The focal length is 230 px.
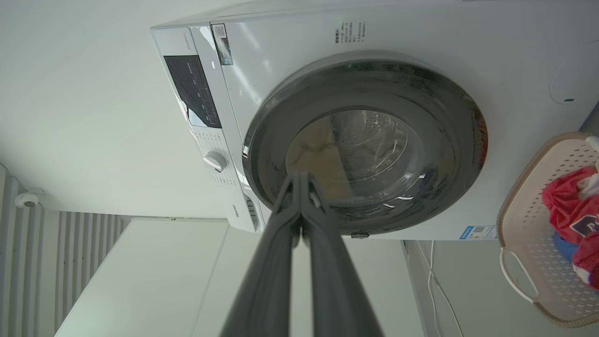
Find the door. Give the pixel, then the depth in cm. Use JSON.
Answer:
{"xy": [449, 141], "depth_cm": 41.3}

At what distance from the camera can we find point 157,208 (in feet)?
5.632

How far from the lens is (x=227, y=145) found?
1.752 feet

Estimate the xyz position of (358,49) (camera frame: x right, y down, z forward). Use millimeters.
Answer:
(100, -190, 373)

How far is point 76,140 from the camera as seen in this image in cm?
134.0

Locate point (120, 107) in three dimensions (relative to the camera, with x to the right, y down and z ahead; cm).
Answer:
(-91.6, -29.9, 117.3)

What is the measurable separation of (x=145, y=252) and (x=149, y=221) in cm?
29.5

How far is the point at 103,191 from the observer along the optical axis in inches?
64.64

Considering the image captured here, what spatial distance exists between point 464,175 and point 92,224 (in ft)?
8.282

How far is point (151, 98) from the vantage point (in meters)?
1.122

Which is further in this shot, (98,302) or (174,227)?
(174,227)

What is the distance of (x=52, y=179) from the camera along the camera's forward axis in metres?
1.586

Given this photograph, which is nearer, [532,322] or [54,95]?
[532,322]

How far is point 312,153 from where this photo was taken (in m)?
0.544

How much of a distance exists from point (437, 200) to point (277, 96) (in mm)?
426

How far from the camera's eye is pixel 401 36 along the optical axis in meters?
0.355

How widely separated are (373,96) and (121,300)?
166.5 cm

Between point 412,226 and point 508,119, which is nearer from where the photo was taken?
point 508,119
